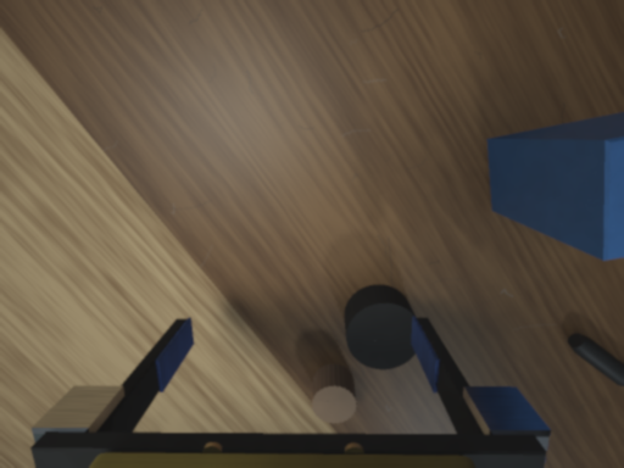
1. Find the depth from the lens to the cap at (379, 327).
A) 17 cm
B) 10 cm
A
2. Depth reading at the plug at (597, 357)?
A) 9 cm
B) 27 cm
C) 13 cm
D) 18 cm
D
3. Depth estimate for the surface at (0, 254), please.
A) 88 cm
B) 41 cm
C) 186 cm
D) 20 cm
D
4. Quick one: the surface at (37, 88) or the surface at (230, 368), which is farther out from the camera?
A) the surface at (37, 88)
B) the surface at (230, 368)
B
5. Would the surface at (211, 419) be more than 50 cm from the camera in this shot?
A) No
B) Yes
A
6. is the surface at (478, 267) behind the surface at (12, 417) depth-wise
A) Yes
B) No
B
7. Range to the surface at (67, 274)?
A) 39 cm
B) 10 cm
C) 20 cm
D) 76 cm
C
